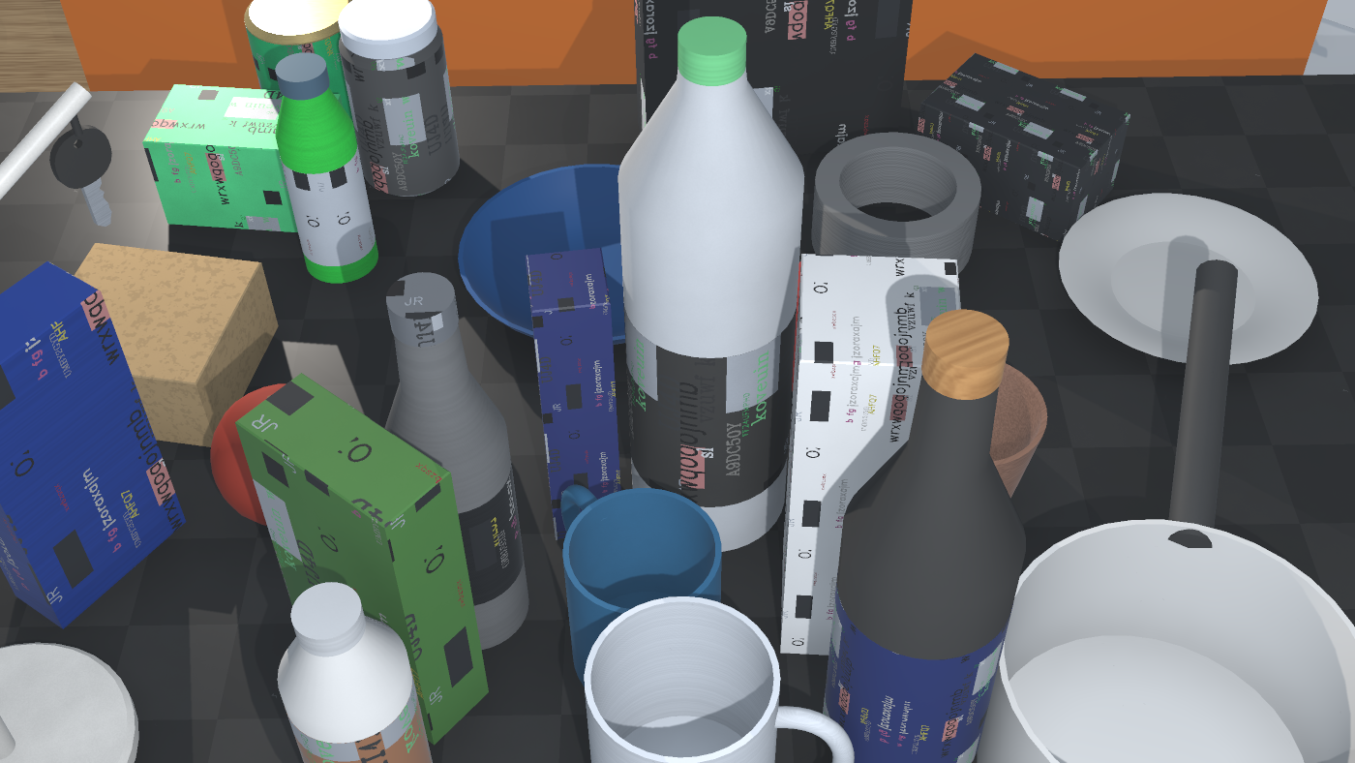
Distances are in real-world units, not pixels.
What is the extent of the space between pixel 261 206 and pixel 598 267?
371 millimetres

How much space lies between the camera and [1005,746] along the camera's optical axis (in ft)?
2.409

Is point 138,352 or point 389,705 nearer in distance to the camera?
point 389,705

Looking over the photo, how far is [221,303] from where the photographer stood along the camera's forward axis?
3.130 ft

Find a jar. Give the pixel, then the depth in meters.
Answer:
(399, 95), 1.039 meters

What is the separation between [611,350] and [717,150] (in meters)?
0.132

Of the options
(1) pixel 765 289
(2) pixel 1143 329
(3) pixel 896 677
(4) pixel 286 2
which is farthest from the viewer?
(4) pixel 286 2

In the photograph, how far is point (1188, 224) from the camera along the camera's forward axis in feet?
3.494

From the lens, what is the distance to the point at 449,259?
1.063 m

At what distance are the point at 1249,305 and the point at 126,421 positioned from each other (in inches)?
26.81

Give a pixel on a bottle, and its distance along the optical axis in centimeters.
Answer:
(348, 684), 69.6 centimeters

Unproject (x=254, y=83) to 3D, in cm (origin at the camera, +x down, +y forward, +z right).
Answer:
(-27.3, 146.6, -38.8)

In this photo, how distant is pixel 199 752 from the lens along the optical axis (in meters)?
0.808

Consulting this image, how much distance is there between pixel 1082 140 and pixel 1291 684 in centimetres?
39.5

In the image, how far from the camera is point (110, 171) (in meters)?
1.130

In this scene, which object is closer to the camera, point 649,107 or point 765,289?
point 765,289

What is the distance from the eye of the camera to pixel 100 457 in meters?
0.829

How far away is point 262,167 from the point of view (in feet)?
3.423

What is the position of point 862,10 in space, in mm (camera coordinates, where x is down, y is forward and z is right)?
(-245, 1054, 122)
